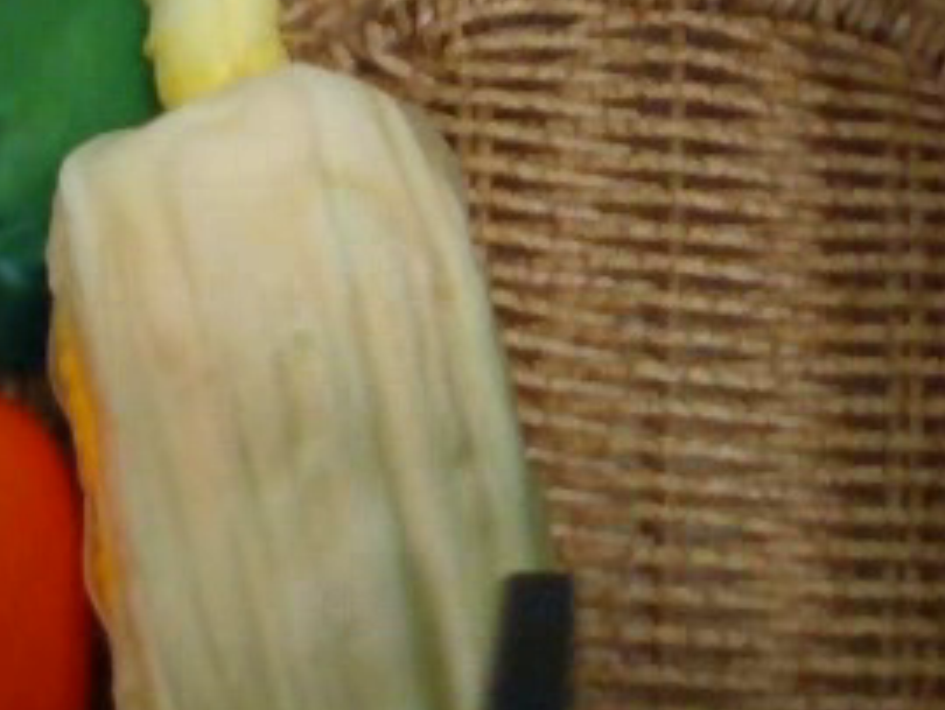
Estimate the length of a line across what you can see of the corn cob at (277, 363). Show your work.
True size: about 5.0 cm
Opposite edges: (64, 400), (492, 326)
Size in pixels = sqrt((492 - 64)^2 + (400 - 326)^2) = 434 px
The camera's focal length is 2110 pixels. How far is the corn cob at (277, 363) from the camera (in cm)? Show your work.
Depth = focal length * true size / size in pixels = 2110 * 5.0 / 434 = 24.3 cm
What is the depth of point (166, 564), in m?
0.231
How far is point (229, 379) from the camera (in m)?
0.232
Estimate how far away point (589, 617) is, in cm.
27.8
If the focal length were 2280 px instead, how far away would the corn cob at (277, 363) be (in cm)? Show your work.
Depth = focal length * true size / size in pixels = 2280 * 5.0 / 434 = 26.3 cm
